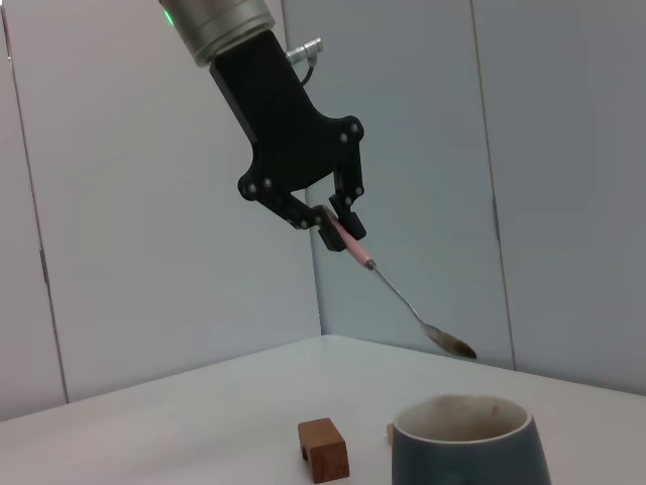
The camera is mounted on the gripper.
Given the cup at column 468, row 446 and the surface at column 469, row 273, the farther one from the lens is the surface at column 469, row 273.
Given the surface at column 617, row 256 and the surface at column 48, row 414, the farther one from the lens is the surface at column 48, row 414.
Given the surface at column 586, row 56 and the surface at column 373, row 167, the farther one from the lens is the surface at column 373, row 167.
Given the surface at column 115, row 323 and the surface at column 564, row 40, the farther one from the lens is the surface at column 115, row 323.
